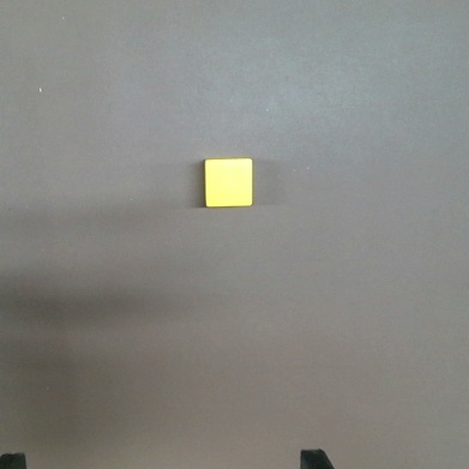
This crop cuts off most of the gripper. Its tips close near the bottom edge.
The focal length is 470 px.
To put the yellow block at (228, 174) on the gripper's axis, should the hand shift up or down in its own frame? Move up.
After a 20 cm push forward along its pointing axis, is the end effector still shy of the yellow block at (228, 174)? yes
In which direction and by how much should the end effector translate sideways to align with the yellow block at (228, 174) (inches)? Just about 2.0 in right.
